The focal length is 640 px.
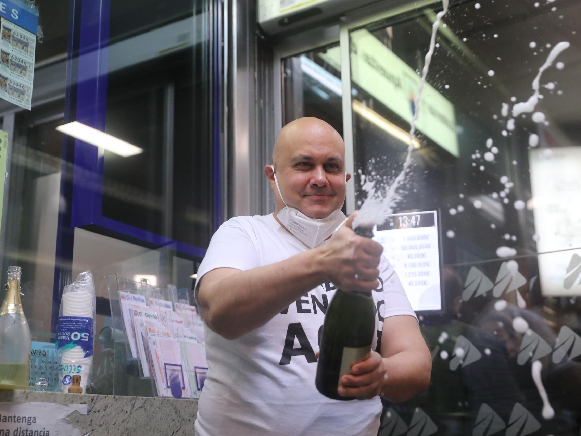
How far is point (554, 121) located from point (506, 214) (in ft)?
1.24

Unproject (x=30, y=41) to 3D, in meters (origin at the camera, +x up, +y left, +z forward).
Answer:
(0.52, 0.77, 1.91)

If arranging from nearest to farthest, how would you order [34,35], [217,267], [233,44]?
[217,267] → [34,35] → [233,44]

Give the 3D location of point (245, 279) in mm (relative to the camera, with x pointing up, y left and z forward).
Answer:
(-102, 75, 1059)

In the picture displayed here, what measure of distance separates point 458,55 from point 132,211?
1418 mm

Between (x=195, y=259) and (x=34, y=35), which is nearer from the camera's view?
(x=34, y=35)

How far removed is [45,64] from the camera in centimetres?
197

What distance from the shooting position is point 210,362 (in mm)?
1327

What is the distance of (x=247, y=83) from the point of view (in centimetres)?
290

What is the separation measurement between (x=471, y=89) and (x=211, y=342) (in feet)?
5.46

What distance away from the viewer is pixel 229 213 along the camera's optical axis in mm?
2769

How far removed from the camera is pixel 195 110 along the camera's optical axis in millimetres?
2838

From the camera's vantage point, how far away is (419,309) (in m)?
2.44

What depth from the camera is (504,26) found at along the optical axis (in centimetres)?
247

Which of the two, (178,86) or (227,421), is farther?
(178,86)

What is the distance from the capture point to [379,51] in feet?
9.04

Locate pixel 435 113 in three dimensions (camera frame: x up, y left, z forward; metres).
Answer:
(0.42, -0.58, 2.56)

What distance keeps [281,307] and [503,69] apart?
1787 millimetres

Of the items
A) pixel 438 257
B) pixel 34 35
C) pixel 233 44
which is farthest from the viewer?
pixel 233 44

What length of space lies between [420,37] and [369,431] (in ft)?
6.20

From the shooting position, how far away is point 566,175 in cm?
226

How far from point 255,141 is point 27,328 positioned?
1.57m

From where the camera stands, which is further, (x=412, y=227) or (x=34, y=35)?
(x=412, y=227)
